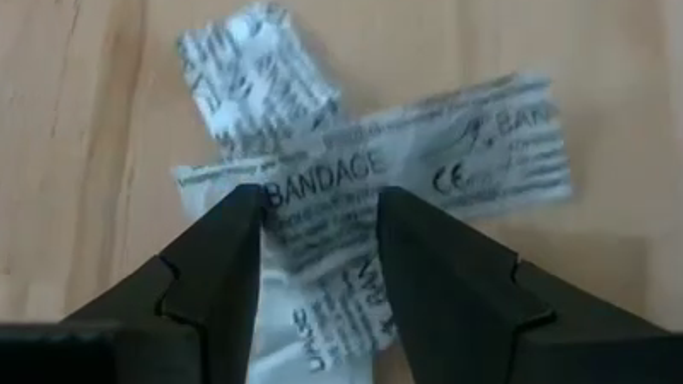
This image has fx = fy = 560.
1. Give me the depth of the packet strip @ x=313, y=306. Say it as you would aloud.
Eleven centimetres
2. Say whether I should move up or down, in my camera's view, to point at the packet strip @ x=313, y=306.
Down
